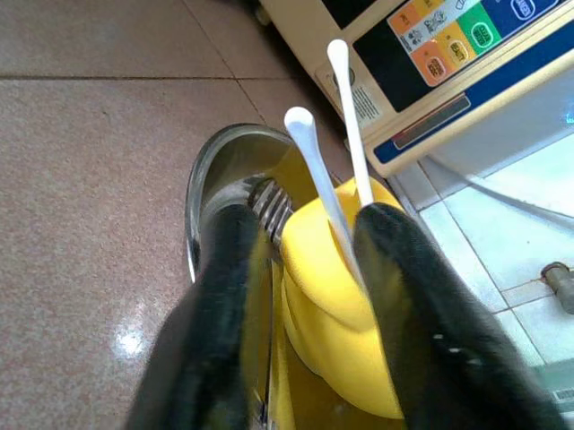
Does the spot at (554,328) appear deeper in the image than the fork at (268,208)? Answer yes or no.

yes

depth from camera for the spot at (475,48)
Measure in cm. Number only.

27.9

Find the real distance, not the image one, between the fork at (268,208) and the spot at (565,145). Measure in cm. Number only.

44.6

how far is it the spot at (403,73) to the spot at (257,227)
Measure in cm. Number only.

26.0

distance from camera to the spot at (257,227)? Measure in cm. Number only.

9.7

